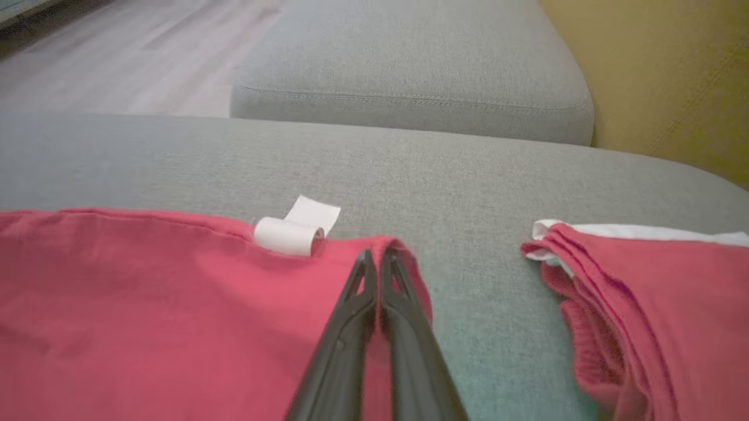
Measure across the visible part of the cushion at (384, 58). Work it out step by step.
Actual span ≈ 49.3 cm
Edges: (254, 48), (581, 74)
Apparent span = √((581 − 254)² + (74 − 48)²) = 328 px
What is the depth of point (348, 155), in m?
0.246
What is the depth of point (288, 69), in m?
0.403
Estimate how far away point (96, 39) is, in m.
1.405
